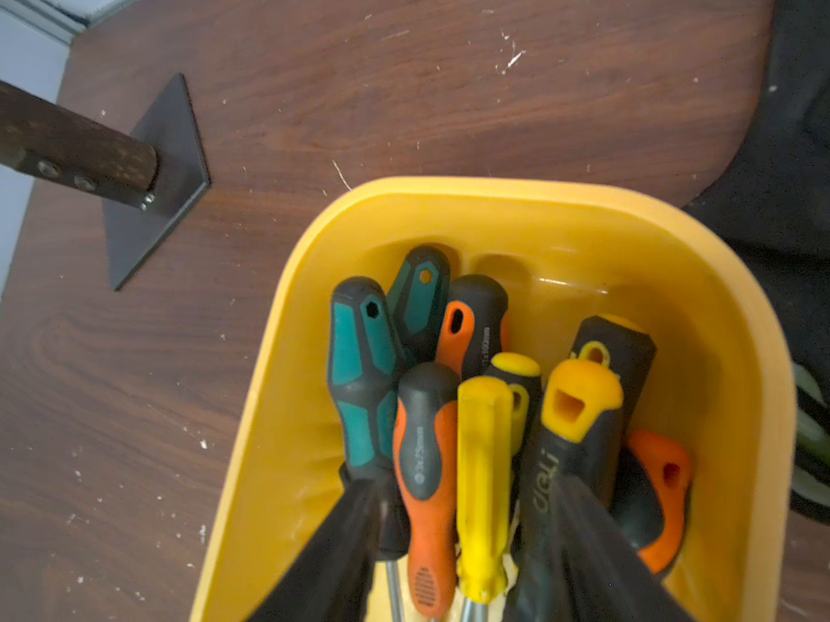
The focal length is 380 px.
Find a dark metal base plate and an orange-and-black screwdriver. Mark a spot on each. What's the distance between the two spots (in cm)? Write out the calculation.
Dark metal base plate: at (139, 229), depth: about 35.3 cm
Orange-and-black screwdriver: at (425, 438), depth: about 12.8 cm
Gap in the image plane: about 29.4 cm
Depth gap = 35.3 - 12.8 = 22.5 cm
Distance = sqrt(gap in the image plane^2 + depth gap^2) = sqrt(29.4^2 + 22.5^2) = 37.0 cm
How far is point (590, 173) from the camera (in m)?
0.177
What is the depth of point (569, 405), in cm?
11.6
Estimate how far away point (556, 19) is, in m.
0.201
